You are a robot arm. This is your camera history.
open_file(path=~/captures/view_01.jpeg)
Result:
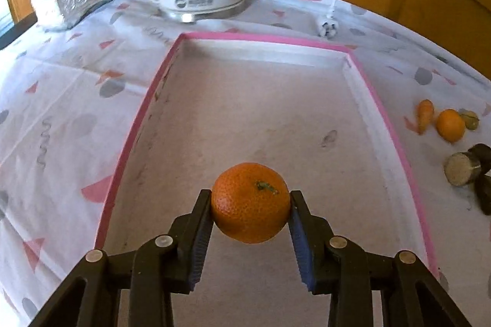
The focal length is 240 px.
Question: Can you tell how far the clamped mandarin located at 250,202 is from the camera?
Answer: ~0.094 m.

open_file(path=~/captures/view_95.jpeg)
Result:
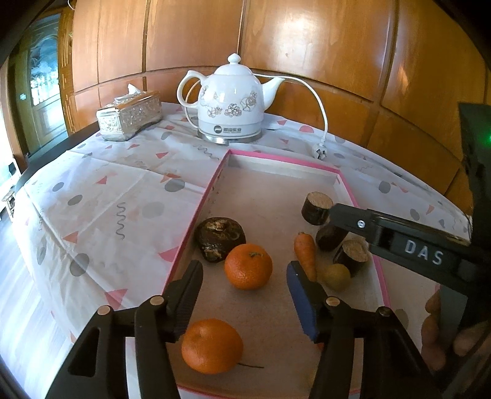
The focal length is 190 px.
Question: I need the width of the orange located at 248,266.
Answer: ~0.038 m.

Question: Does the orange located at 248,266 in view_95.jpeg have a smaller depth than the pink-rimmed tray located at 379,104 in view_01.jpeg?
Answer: Yes.

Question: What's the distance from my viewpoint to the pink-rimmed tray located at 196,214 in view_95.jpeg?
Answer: ~0.182 m.

